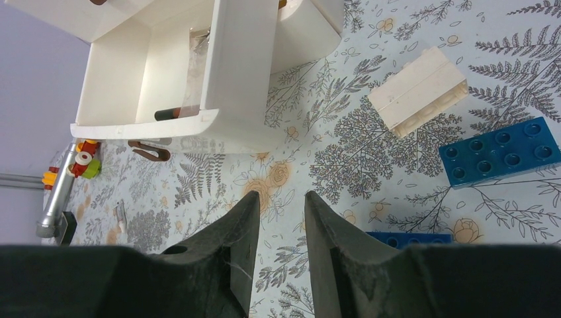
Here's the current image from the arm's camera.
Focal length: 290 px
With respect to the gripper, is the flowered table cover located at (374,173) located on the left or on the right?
Easy: right.

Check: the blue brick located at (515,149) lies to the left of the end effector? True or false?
False

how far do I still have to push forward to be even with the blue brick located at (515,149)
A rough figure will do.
About 5 cm along the axis.

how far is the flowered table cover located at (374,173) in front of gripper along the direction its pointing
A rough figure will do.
I'd say 8 cm.

